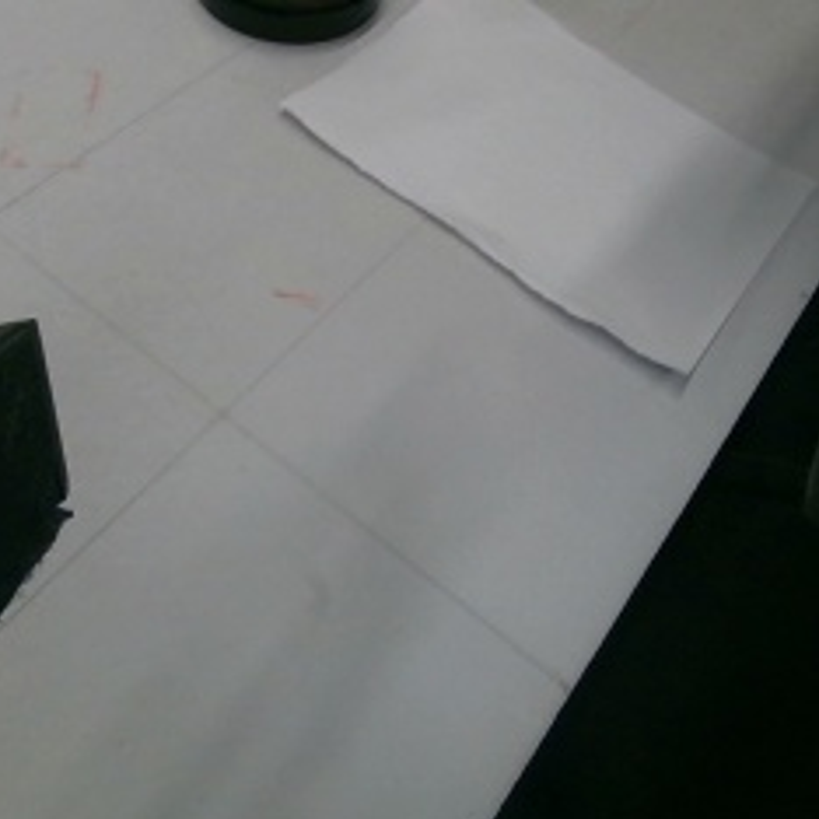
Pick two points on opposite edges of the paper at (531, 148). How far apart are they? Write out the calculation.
Actual size ≈ 14.8 cm
Endpoints: (370, 46), (743, 281)
Size in the image = sqrt((743 - 370)^2 + (281 - 46)^2) = 441 px
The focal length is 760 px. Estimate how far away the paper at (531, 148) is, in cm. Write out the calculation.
Distance = focal length * actual size / size in the image = 760 * 14.8 / 441 = 25.5 cm
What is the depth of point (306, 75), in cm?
25.5
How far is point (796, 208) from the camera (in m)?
0.25
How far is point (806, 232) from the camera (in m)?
0.25
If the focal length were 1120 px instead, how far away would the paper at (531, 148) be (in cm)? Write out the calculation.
Distance = focal length * actual size / size in the image = 1120 * 14.8 / 441 = 37.6 cm
